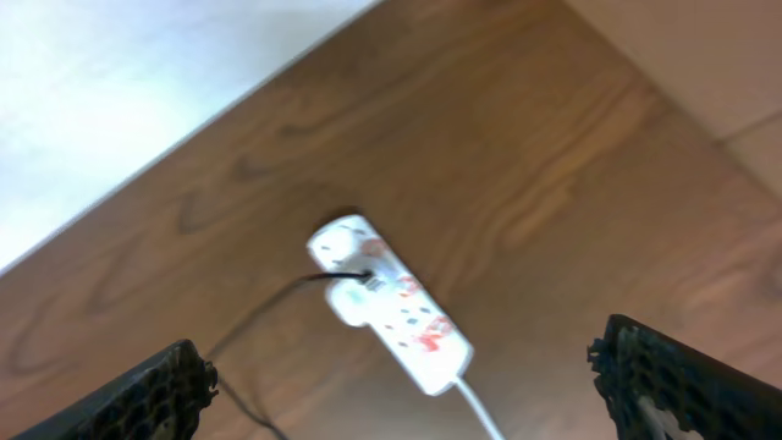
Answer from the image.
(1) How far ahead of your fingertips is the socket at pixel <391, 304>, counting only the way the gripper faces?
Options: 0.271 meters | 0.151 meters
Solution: 0.271 meters
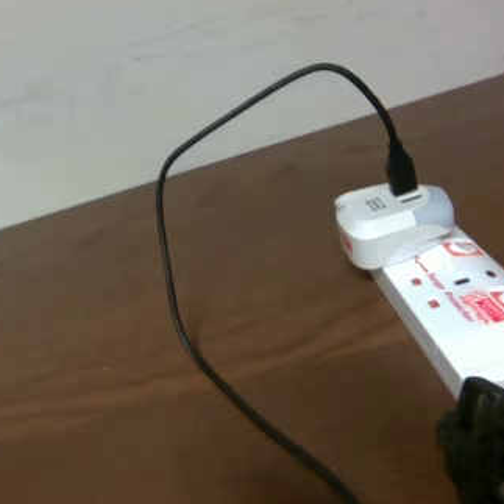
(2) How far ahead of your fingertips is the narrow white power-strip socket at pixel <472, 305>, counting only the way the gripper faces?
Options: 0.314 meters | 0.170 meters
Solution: 0.170 meters
